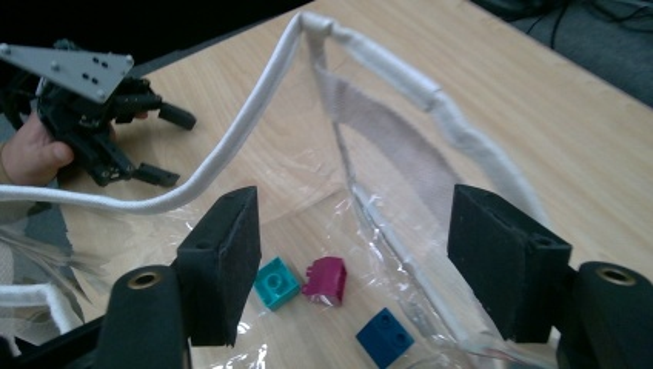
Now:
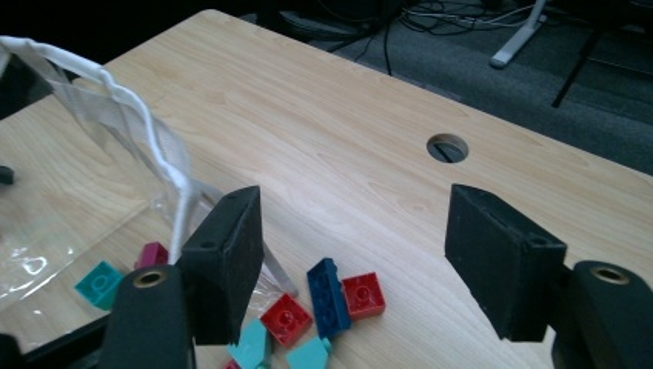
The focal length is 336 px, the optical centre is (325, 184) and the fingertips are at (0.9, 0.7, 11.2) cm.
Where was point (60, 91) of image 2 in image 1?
[323, 83]
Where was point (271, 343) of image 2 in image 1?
out of view
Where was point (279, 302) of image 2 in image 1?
out of view
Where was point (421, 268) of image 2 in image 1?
out of view
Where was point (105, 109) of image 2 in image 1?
[364, 116]
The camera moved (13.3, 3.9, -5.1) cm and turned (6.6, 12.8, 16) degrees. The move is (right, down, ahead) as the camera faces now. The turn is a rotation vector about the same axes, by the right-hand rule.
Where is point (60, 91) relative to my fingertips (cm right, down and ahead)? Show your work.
Match in image 1: (323, 83)
Lens distortion: small
Corrected for the turn = (323, 83) rotated by (-6.6, -12.8, -16) degrees = (226, 136)
Shift in x = 226 - 60 = 166 px
Pixels from centre = 226 - 325 = -99 px
Depth = (focal length × move right - pixels from centre × move ahead) / shift = (336 × 13.3 - (-99) × (-5.1)) / 166 = (4468.8 - 504.9) / 166 = 3963.9 / 166 = 23.9 cm
Right of the camera ≈ -19.1 cm
Down from the camera ≈ -6.7 cm
Offset = (right, down, depth) - fingertips = (-19.1, -6.7, 23.9) - (0.9, 0.7, 11.2) = (-20.0, -7.4, 12.7) cm
Would closing now pinch that exact spot? no
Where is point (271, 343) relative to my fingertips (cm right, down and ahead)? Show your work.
Match in image 1: out of view, so can't triangulate
Depth ≈ 27.8 cm
Right of the camera = (x - centre x) × depth / focal length = (271 - 325) × 27.8 / 336 = -4.5 cm
Down from the camera = (y - centre y) × depth / focal length = (343 - 184) × 27.8 / 336 = 13.2 cm
Offset = (right, down, depth) - fingertips = (-4.5, 13.2, 27.8) - (0.9, 0.7, 11.2) = (-5.4, 12.5, 16.6) cm
Would closing now pinch that exact spot? no
